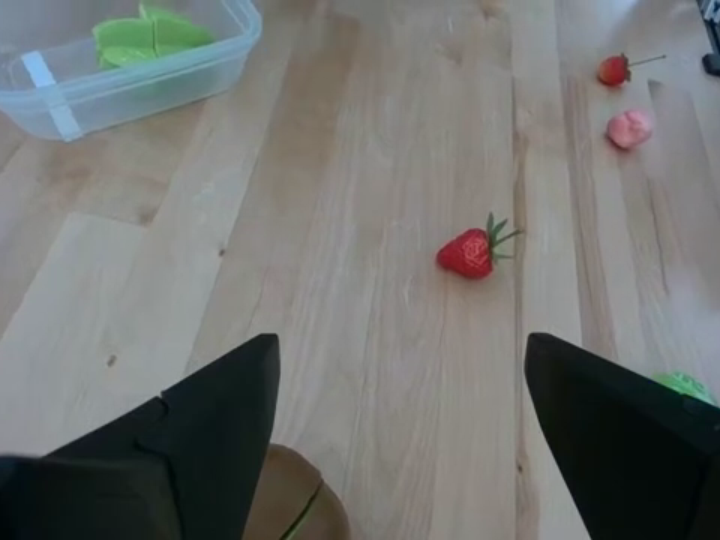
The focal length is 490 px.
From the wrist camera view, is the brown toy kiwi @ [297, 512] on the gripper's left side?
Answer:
Yes.
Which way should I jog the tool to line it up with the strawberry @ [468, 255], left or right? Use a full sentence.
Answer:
Relative to my fingers, the strawberry @ [468, 255] is on my right.
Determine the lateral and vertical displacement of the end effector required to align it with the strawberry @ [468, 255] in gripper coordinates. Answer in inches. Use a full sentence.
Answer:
It's 2.1 inches to the right and 1.4 inches down in the gripper's frame.
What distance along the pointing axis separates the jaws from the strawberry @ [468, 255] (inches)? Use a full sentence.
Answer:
In the pointing direction, the distance still to close between the jaws and the strawberry @ [468, 255] is 7.4 inches.
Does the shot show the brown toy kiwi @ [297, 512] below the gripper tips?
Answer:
Yes.
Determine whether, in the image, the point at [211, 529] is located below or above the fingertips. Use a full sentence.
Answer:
In the image, the point at [211, 529] is below the fingertips.
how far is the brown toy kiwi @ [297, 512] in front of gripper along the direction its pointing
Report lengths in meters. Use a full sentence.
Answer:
To be level with the brown toy kiwi @ [297, 512], the gripper must still advance 0.055 meters.
